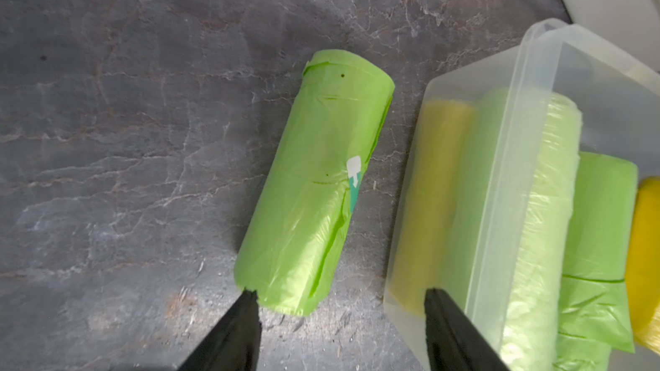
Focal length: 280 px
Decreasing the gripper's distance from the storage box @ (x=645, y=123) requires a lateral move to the right.
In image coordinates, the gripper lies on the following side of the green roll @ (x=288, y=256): right.
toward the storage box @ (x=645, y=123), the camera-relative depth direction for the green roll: farther
